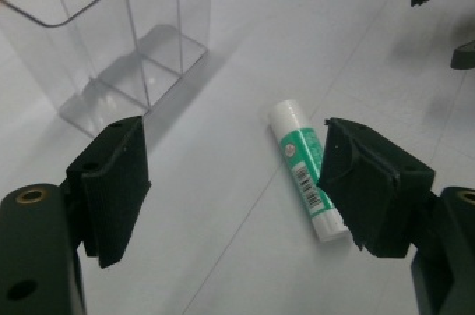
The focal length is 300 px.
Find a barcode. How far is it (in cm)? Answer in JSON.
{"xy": [306, 184], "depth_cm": 19.0}
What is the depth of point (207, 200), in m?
0.203
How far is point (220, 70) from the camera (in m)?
0.257
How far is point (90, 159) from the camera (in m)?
0.082
